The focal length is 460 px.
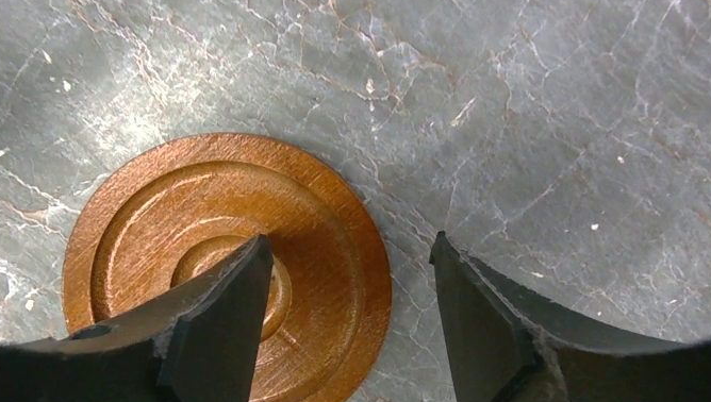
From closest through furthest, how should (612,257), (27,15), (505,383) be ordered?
(505,383)
(27,15)
(612,257)

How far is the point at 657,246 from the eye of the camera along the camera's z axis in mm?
171

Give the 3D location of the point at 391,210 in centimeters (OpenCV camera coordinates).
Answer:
(1.3, 0.3, 16.4)

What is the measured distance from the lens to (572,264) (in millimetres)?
171

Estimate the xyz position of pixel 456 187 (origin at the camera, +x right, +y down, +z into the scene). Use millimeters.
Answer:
(36, -5, 164)

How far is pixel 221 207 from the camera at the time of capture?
0.508 ft

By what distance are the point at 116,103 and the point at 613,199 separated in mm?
178

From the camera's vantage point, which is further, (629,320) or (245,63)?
(629,320)

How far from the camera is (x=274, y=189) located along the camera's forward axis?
0.510ft

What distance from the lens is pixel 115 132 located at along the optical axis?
15.5 centimetres

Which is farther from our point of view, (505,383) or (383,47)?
(383,47)

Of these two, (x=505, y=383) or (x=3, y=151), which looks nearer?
(x=505, y=383)

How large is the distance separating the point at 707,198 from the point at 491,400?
139 millimetres

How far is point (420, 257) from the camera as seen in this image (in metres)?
0.167

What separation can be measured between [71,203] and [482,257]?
5.75 inches

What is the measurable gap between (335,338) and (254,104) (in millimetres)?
86

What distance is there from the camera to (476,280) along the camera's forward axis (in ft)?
0.339

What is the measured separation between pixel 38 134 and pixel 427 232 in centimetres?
13.7

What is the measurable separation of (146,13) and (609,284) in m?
0.190

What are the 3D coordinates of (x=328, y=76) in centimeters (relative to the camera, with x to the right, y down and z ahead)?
(-0.9, -4.2, 15.6)

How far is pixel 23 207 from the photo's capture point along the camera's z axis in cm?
15.7

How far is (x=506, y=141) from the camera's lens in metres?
0.162

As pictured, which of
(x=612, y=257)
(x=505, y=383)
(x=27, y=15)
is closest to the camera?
(x=505, y=383)
